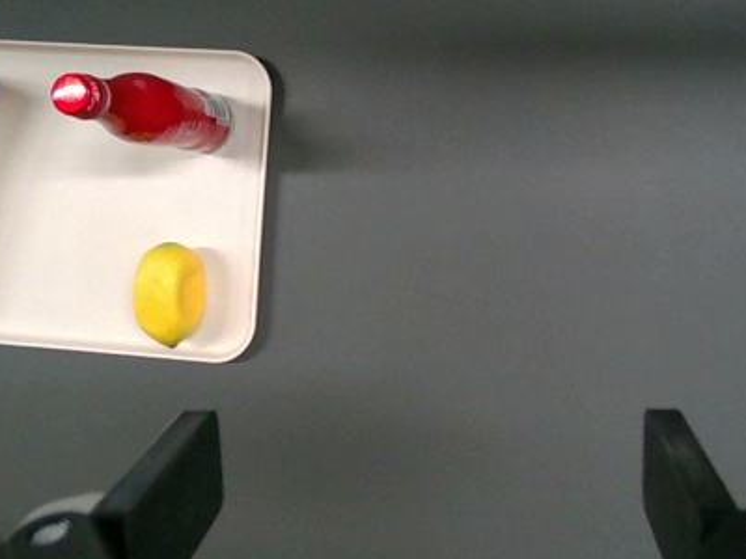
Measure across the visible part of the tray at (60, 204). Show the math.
Real span ≈ 26.9 cm
Opposite edges: (59, 349), (73, 46)
Span in the image = √((73 − 59)² + (349 − 46)²) = 303 px
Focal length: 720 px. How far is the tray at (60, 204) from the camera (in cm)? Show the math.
Depth = focal length × real span ÷ span in the image = 720 × 26.9 ÷ 303 = 63.9 cm
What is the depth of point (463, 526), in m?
0.596
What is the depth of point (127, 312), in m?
0.623
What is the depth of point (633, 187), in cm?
59.7
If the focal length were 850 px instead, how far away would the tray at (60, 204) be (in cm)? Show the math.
Depth = focal length × real span ÷ span in the image = 850 × 26.9 ÷ 303 = 75.5 cm
